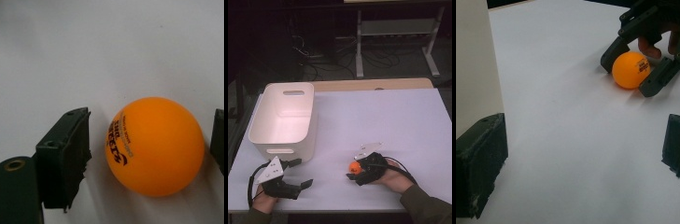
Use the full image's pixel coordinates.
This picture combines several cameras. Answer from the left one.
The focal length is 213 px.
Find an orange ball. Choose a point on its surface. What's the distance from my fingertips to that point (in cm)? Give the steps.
Where the fingertips would meet: at (146, 118), depth ≈ 11.2 cm
Orange ball: at (155, 146), depth ≈ 7.2 cm
Forward = object depth - fingertip depth = 7.2 - 11.2 = -4.0 cm
Right of the fingertips ≈ 0.0 cm
Down from the fingertips ≈ 0.7 cm
Distance = √(forward² + right² + down²) = √((-4.0)² + 0.0² + 0.7²) = 4.1 cm
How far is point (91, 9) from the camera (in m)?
0.161
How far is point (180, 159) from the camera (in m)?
0.075
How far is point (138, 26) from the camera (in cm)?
15.0
